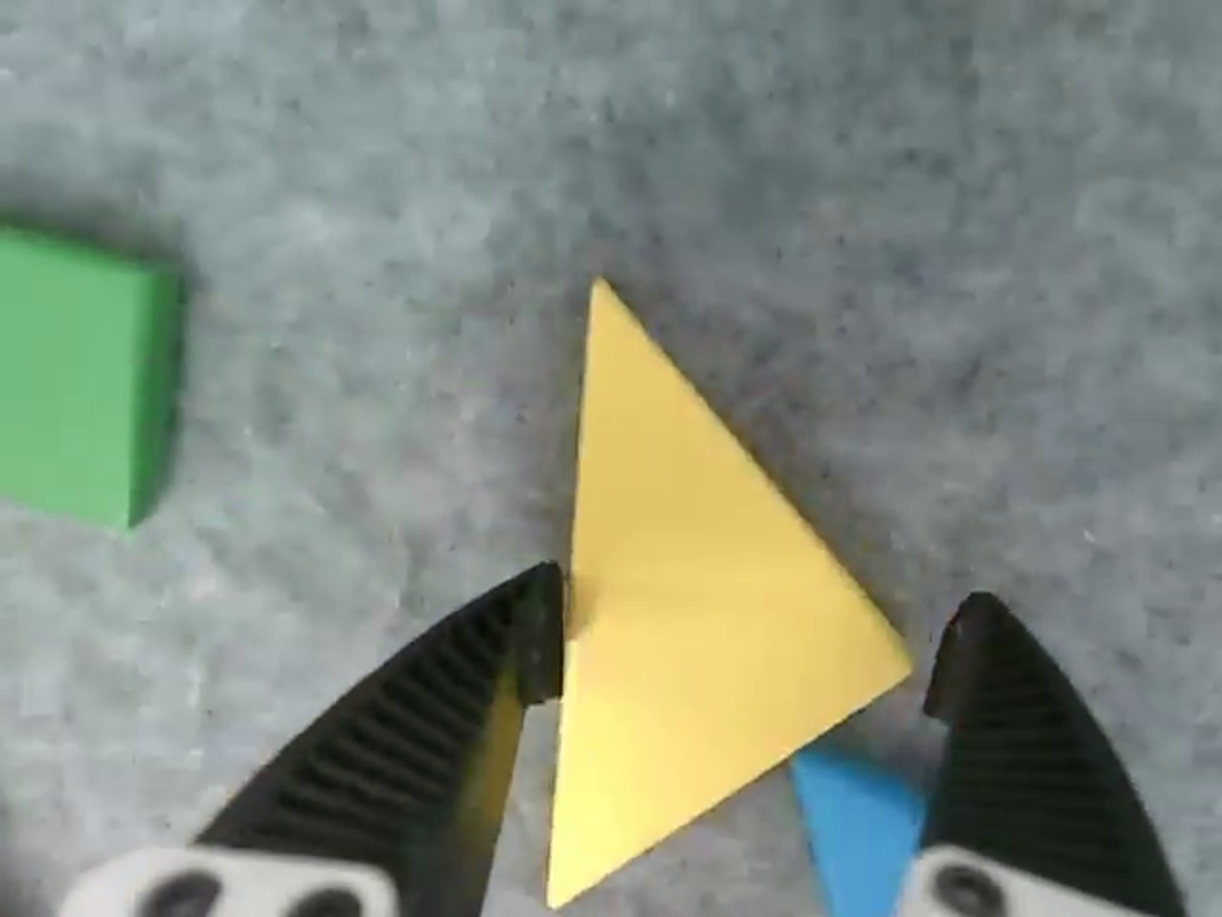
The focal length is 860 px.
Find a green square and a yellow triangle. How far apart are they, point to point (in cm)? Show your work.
Green square: at (90, 316), depth ~ 10.9 cm
Yellow triangle: at (722, 639), depth ~ 11.7 cm
Gap across the image ~ 9.1 cm
Depth gap = 11.7 - 10.9 = 0.8 cm
Straight-line distance = sqrt(gap across the image**2 + depth gap**2) = sqrt(9.1**2 + 0.8**2) = 9.1 cm
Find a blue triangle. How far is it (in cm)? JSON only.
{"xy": [863, 820], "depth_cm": 13.2}
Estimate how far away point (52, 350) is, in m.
0.111
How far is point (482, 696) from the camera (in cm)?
9.8
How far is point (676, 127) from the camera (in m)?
0.109
